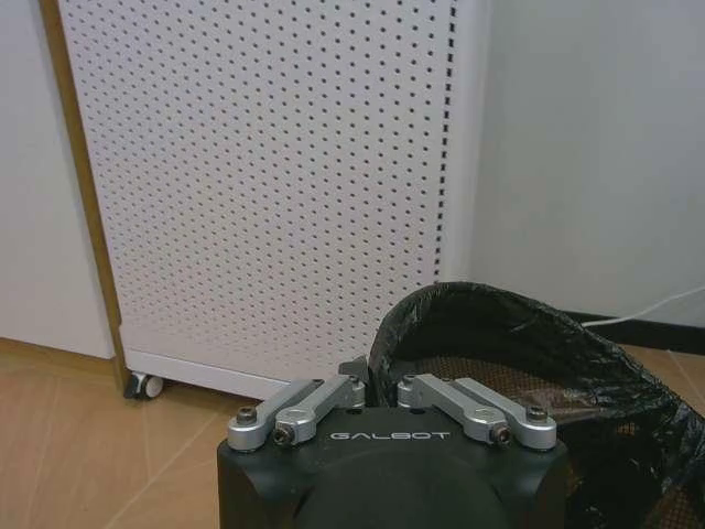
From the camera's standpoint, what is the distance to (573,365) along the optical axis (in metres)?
0.284

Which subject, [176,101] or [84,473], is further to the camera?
[84,473]

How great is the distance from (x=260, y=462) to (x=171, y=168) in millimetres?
546

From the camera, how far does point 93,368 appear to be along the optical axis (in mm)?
818

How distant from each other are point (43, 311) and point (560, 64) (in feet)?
3.440

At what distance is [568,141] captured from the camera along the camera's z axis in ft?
2.819

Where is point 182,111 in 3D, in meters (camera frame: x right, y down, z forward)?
(-0.222, -0.206, 0.554)

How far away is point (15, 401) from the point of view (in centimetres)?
75.5

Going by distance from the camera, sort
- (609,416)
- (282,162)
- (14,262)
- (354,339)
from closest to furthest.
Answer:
(609,416)
(282,162)
(354,339)
(14,262)

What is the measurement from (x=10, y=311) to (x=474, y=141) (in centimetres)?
84.5

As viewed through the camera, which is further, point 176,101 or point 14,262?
point 14,262

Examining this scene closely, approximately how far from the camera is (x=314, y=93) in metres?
0.493

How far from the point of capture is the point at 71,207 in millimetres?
658

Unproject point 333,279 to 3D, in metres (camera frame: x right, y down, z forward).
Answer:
(-0.028, 0.010, 0.564)

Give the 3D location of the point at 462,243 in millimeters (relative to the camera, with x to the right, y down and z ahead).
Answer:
(129, -34, 523)

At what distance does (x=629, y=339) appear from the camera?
94.0 cm

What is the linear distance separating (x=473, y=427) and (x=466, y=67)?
1.374 ft

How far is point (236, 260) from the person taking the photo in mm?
604

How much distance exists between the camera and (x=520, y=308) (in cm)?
28.4

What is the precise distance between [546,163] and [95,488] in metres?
0.953

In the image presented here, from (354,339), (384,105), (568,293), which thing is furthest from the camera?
(568,293)

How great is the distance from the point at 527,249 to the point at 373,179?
576mm
